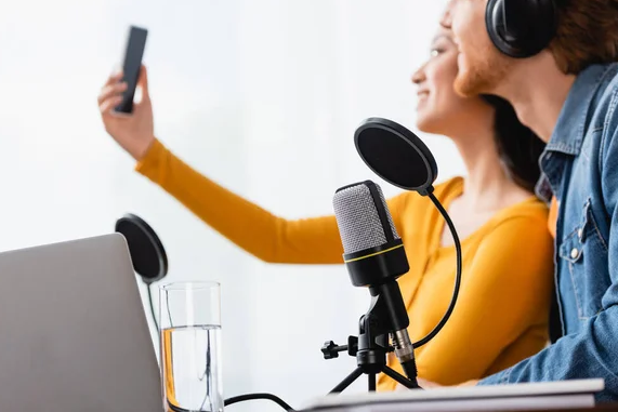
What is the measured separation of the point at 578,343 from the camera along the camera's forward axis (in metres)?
1.17

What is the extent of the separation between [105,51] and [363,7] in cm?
87

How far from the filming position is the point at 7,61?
8.32 ft

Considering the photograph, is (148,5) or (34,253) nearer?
(34,253)

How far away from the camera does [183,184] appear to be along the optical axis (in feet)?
6.33

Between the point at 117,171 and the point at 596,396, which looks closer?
the point at 596,396

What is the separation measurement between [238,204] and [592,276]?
898 mm

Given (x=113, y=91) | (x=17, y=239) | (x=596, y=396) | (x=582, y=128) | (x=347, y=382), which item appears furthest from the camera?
(x=17, y=239)

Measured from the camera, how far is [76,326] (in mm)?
924

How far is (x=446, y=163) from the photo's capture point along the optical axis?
2335 mm

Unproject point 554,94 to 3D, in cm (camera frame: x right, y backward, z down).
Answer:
(49, -165, -22)

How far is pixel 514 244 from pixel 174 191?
79 cm

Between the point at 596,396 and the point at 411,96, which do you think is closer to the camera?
the point at 596,396

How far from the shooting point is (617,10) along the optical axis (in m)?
1.64

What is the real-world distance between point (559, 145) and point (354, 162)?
135cm

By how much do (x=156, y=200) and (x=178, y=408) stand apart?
1.92 m

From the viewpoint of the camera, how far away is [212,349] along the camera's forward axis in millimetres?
907

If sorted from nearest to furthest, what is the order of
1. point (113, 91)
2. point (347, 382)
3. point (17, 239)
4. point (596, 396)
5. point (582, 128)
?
point (347, 382) < point (596, 396) < point (582, 128) < point (113, 91) < point (17, 239)

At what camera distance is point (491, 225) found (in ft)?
5.54

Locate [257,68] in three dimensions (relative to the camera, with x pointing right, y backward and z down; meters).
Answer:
(-0.18, -2.93, -0.49)

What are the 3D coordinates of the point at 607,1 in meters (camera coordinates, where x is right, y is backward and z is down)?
(0.59, -1.62, -0.40)

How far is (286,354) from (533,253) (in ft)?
4.65

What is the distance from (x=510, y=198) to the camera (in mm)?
1811
